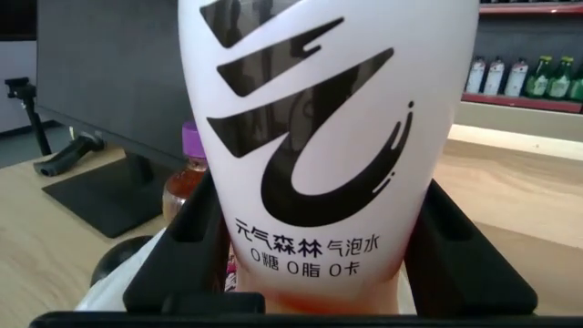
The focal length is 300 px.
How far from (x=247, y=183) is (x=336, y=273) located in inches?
1.35

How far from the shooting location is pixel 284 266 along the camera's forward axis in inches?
3.11

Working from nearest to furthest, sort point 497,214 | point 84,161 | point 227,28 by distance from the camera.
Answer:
point 227,28, point 497,214, point 84,161

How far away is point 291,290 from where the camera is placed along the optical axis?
84 mm

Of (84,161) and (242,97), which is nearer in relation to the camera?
(242,97)

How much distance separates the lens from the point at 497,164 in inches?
16.43

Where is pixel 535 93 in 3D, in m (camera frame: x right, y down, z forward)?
(1.240, -0.354, 1.501)

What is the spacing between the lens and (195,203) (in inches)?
3.64

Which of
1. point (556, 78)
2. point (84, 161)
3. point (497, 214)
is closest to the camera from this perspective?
point (497, 214)

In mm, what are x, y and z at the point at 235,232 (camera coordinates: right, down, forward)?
(-15, 19, 83)

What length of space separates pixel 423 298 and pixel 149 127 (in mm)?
383

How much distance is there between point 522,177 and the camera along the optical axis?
0.41 metres

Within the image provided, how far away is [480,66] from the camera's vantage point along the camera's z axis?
159.0 centimetres

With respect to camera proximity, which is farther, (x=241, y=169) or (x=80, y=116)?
(x=80, y=116)

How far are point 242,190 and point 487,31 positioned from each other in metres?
2.04

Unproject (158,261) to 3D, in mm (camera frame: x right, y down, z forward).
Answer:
(-32, 24, 74)

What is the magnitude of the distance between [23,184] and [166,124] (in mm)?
379

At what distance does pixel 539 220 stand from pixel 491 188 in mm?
75

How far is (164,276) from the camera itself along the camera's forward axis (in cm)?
7.0

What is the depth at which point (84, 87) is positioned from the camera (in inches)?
18.44

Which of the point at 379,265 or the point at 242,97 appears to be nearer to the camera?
the point at 242,97

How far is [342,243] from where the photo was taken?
0.07 meters

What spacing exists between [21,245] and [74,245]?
6.8cm
